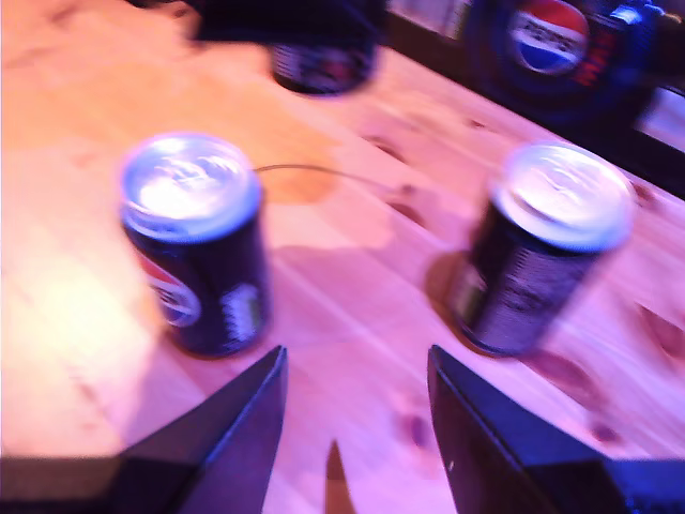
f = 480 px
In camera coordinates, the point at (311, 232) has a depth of 0.346 meters.
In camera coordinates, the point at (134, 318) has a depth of 0.294 meters.
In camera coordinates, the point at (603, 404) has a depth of 0.276 meters.
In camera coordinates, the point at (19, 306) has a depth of 0.296 meters.
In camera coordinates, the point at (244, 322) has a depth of 0.258 meters.
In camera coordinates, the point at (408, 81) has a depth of 0.477 meters.
